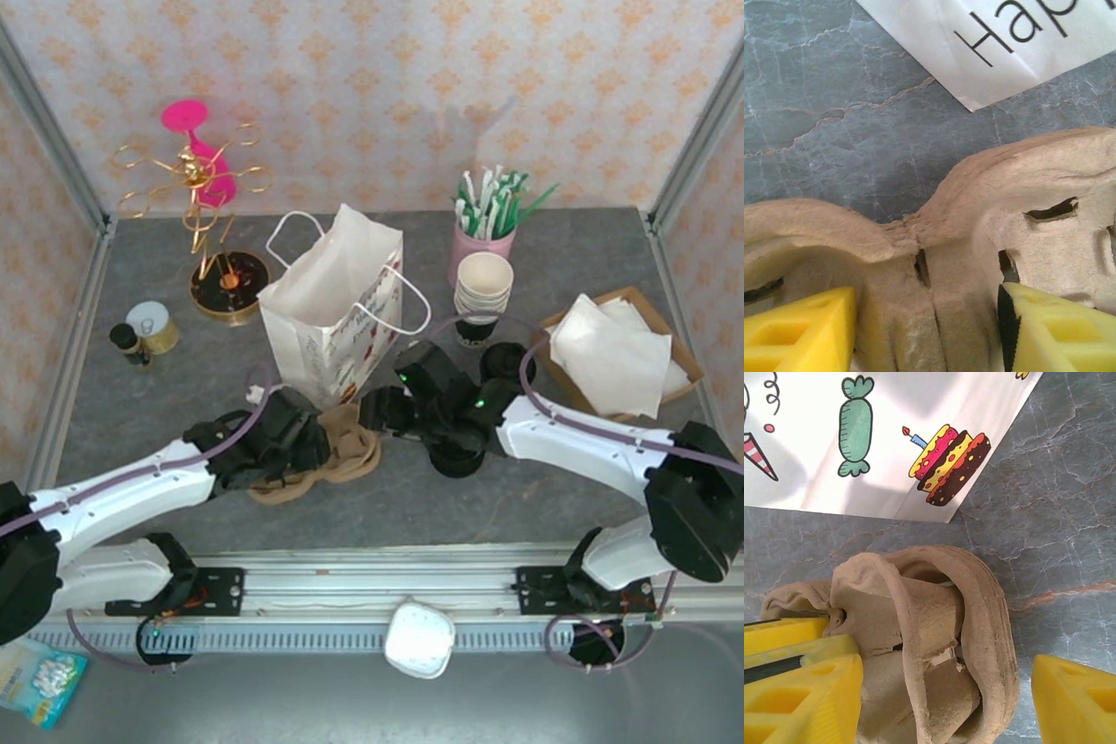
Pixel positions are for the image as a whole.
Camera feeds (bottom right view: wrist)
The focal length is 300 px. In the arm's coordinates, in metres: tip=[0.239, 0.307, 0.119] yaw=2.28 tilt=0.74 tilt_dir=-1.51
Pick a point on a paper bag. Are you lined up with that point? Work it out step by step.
Paper bag: at (994, 639)
Where the gripper would land if lowered straight down: (1051, 611)
Offset right in the image ≈ -0.006 m
Offset up in the image ≈ -0.003 m
Image right, in the arm's axes = (cos(yaw), sin(yaw)) = (cos(2.28), sin(2.28)) = (-0.651, 0.759)
Image up, in the arm's axes = (-sin(yaw), cos(yaw)) = (-0.759, -0.651)
Move = offset right · image right + offset up · image up = -0.006 · (-0.651, 0.759) + (-0.003) · (-0.759, -0.651) = (0.006, -0.003) m
Target = tip + move = (0.239, 0.307) + (0.006, -0.003) = (0.245, 0.304) m
Length of the move = √(0.006² + (-0.003)²) = 0.007 m
Lined up (within 0.02 m)? 0.007 < 0.02, so yes
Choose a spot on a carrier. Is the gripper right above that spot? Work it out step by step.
Carrier: at (928, 628)
Where the gripper would land if lowered straight down: (1051, 611)
Offset right in the image ≈ -0.024 m
Offset up in the image ≈ 0.005 m (as if seen from straight overhead; perspective puts the point's pixel below the landing spot)
Image right, in the arm's axes = (cos(yaw), sin(yaw)) = (cos(2.28), sin(2.28)) = (-0.651, 0.759)
Image up, in the arm's axes = (-sin(yaw), cos(yaw)) = (-0.759, -0.651)
Move = offset right · image right + offset up · image up = -0.024 · (-0.651, 0.759) + 0.005 · (-0.759, -0.651) = (0.012, -0.021) m
Target = tip + move = (0.239, 0.307) + (0.012, -0.021) = (0.251, 0.286) m
Length of the move = √(0.012² + (-0.021)²) = 0.024 m
Lined up (within 0.02 m)? 0.024 ≥ 0.02, so no
